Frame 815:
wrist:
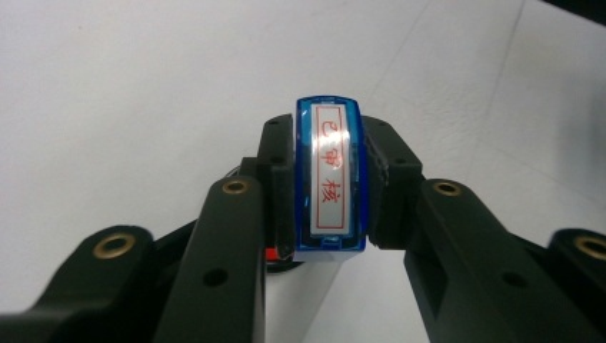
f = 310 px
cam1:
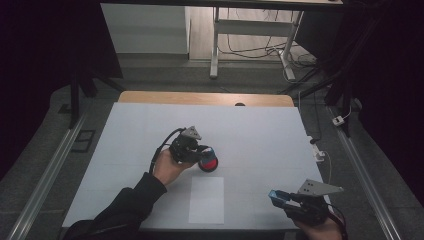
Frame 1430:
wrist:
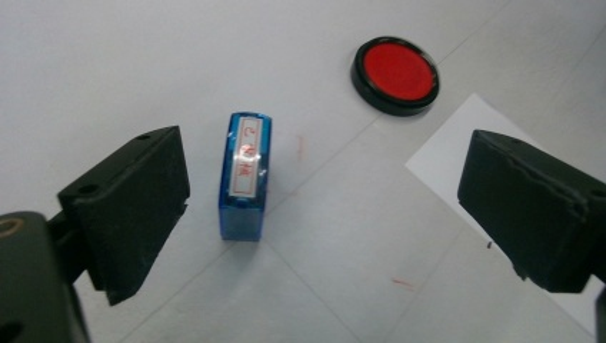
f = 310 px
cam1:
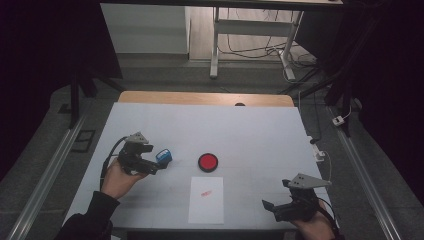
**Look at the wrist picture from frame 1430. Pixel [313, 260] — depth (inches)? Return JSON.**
{"answer_in": 6.8}

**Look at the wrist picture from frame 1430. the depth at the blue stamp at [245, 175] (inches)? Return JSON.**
{"answer_in": 5.2}

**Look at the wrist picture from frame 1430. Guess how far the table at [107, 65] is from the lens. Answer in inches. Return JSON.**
{"answer_in": 8.0}

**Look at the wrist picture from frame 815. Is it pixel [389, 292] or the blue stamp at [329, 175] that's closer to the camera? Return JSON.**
{"answer": "blue stamp at [329, 175]"}

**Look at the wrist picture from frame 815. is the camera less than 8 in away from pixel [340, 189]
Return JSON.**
{"answer": true}

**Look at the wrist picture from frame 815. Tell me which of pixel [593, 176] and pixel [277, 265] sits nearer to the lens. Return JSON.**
{"answer": "pixel [277, 265]"}

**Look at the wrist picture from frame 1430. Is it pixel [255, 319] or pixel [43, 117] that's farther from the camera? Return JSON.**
{"answer": "pixel [43, 117]"}

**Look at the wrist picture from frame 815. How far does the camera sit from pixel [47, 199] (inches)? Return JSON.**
{"answer_in": 6.9}

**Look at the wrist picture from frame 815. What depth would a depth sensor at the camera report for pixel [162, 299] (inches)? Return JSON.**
{"answer_in": 2.5}

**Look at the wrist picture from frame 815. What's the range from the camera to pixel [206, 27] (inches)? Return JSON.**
{"answer_in": 10.1}

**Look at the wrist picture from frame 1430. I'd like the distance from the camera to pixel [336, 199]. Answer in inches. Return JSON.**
{"answer_in": 7.6}

